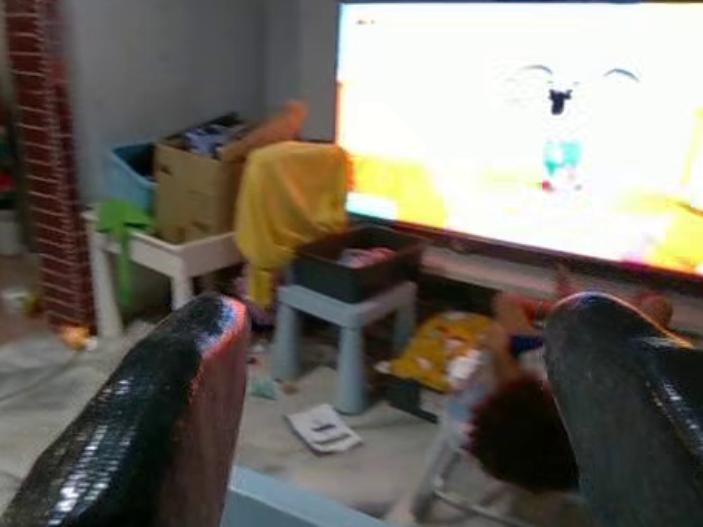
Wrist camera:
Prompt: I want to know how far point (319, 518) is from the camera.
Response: 15.2 inches

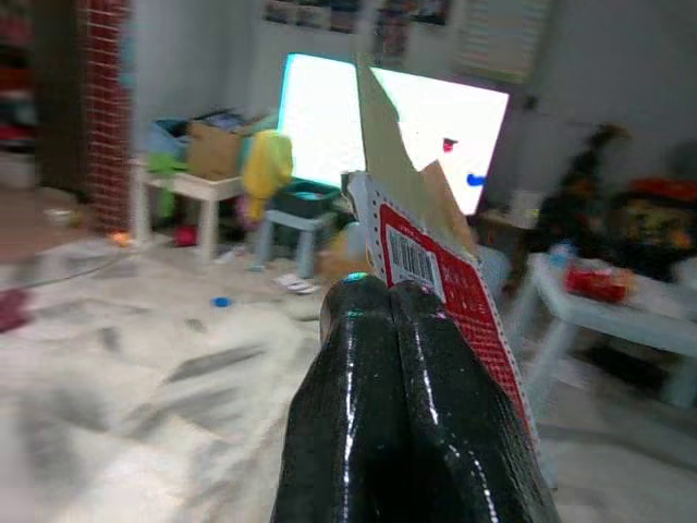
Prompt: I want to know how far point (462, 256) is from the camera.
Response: 7.4 inches

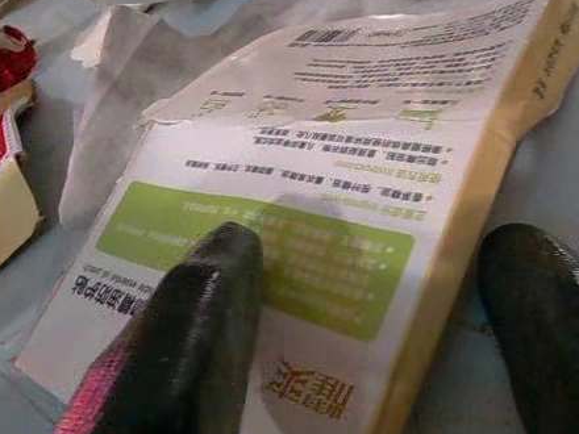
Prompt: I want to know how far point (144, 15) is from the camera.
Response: 8.3 inches

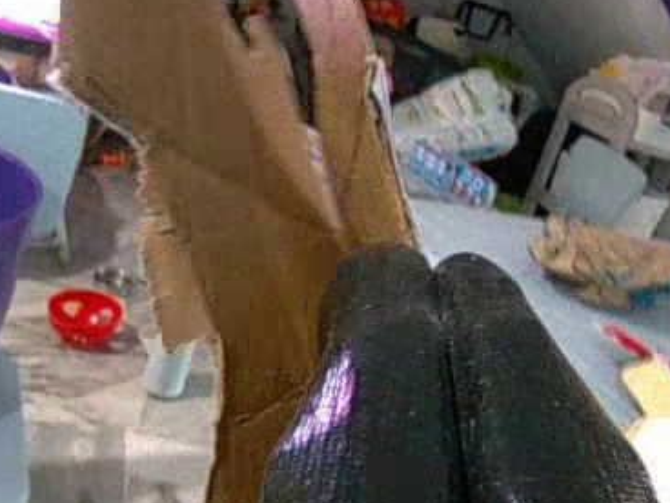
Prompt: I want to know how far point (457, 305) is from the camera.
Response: 3.2 inches

